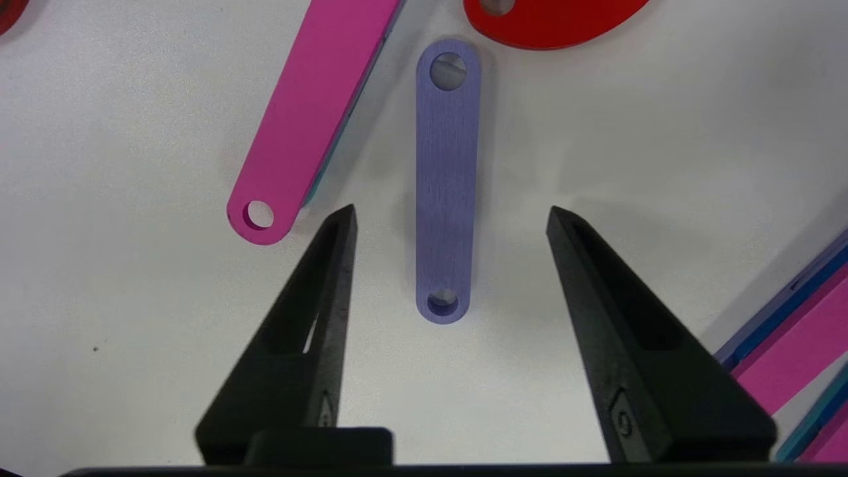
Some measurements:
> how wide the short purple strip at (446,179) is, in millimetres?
Probably around 19 mm.
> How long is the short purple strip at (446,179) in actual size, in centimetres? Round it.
close to 9 cm
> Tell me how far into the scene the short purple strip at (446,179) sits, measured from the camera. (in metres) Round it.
Somewhere near 0.13 m.
